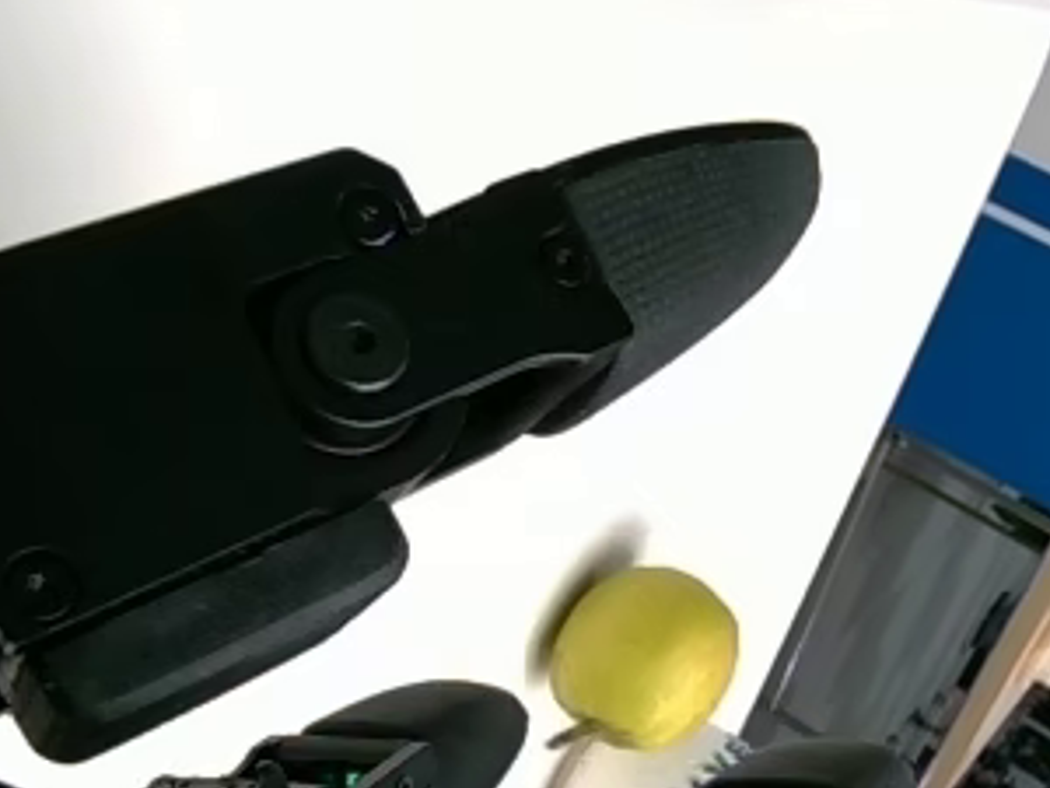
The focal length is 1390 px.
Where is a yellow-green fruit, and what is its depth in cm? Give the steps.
Location: (649, 642)
Endpoints: (595, 732), (696, 581)
Span in the image = √((696 - 595)² + (732 - 581)²) = 182 px
Actual span ≈ 7.1 cm
Distance = focal length · actual span / span in the image = 1390 · 7.1 / 182 = 54.2 cm
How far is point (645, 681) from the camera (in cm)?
53.0
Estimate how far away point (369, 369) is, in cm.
8.4
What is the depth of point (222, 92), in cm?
22.2
